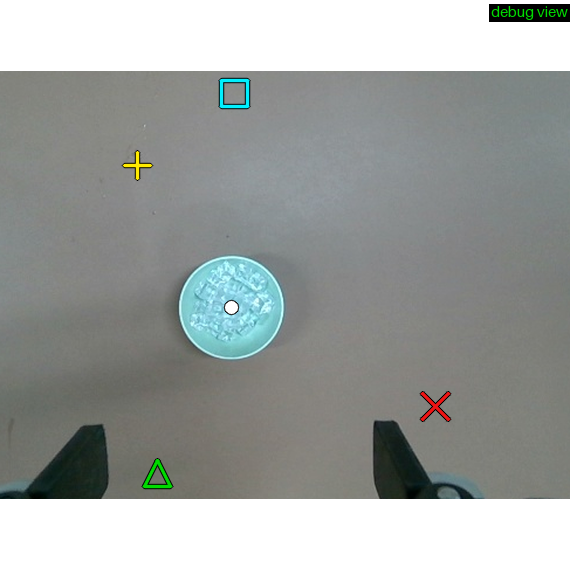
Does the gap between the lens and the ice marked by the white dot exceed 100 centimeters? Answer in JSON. {"result": false}
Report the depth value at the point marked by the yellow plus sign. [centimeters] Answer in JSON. {"result_cm": 59.7}
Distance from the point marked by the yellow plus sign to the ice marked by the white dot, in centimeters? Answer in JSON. {"result_cm": 23.0}
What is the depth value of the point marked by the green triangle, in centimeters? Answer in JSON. {"result_cm": 64.9}
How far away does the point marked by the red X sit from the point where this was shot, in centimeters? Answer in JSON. {"result_cm": 68.4}
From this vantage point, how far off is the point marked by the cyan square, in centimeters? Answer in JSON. {"result_cm": 60.0}
